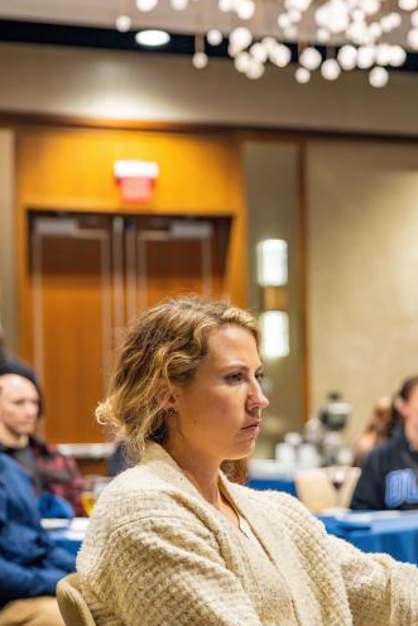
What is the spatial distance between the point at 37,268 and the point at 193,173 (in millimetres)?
1383

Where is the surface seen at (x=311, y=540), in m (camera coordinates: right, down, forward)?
(0.19, 0.41, 2.26)

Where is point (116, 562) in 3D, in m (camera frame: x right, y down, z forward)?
(-0.14, 0.39, 1.95)

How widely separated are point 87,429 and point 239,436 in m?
7.22

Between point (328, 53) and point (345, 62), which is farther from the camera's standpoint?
point (328, 53)

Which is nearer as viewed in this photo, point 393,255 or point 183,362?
point 183,362

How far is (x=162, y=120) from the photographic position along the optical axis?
9478 millimetres

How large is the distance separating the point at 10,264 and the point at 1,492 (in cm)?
485

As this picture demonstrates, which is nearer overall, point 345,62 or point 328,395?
point 345,62

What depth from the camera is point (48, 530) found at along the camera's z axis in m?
4.72

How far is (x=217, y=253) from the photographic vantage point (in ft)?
32.1

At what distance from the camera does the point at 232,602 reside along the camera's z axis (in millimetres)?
1933

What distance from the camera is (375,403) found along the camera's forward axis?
388 inches

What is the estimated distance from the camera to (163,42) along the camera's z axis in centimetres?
899

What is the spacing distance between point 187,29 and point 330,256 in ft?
7.17

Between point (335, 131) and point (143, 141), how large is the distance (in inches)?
61.6

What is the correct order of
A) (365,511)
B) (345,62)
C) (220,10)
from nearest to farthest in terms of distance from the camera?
(365,511) → (345,62) → (220,10)

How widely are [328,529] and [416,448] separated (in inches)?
59.4

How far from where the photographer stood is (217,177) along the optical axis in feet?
31.6

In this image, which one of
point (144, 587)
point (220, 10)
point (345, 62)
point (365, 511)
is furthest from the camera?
point (220, 10)

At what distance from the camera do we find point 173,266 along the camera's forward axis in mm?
9703

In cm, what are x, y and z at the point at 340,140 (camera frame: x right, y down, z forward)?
(104, -137, 997)

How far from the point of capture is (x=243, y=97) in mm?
9693
